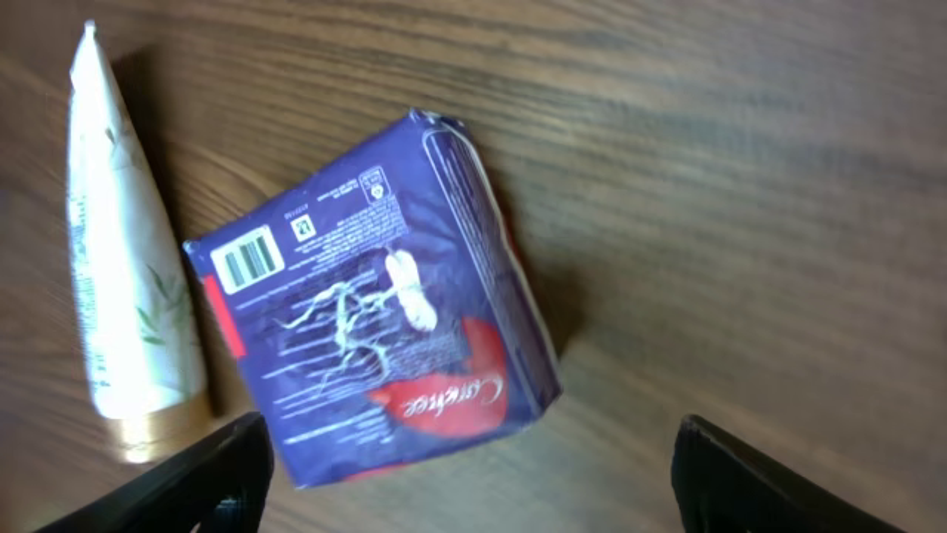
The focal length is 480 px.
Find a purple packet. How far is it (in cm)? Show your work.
Position in the image: (379, 319)
Endpoints: (318, 174), (445, 453)
Size in pixels = √((445 − 318)² + (453 − 174)²) = 307 px
Physical size ≈ 11.4 cm
Distance = focal length × physical size / size in pixels = 480 × 11.4 / 307 = 17.8 cm
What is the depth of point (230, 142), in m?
0.253
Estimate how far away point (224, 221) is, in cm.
26.1
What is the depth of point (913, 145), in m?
0.172
